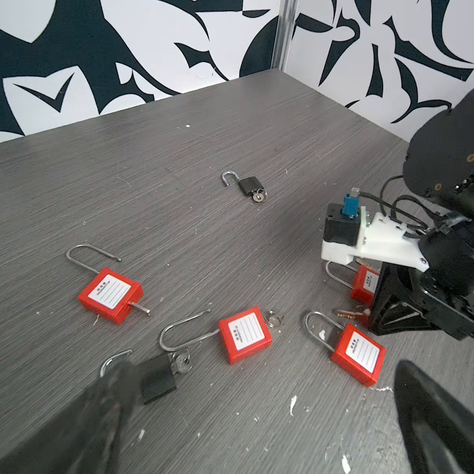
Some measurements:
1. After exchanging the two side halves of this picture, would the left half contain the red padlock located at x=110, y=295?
no
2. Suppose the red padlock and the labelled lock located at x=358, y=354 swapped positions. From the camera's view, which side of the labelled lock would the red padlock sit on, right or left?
right
